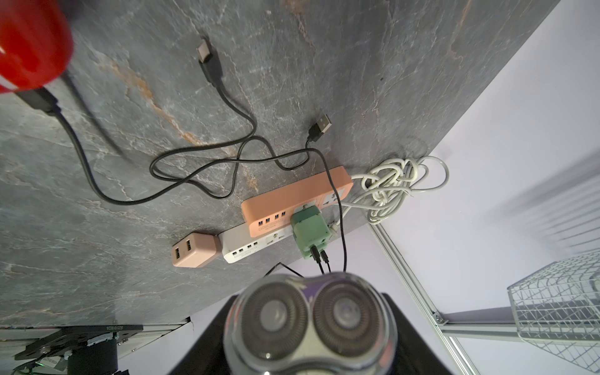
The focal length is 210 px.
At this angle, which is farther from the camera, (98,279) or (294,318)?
(98,279)

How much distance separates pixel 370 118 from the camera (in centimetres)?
25.9

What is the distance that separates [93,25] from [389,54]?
0.20 meters

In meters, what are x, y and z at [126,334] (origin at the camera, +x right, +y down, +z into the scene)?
(-0.373, 0.296, 0.446)

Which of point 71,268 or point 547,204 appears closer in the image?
point 71,268

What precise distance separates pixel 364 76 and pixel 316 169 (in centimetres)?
12.6

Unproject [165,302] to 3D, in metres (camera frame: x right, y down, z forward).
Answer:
(-0.278, 0.223, 0.428)

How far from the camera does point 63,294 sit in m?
0.24

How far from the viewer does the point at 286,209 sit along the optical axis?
0.27m

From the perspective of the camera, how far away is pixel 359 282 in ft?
0.22

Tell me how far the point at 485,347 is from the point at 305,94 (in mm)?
822

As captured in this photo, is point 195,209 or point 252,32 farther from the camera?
point 195,209

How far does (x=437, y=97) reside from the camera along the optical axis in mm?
299

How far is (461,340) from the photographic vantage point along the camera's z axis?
66.4 centimetres

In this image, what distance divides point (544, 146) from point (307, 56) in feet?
1.47

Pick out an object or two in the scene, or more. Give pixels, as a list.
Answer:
- black cable (342, 237)

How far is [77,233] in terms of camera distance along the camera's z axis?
0.597 feet

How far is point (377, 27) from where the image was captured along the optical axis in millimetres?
165
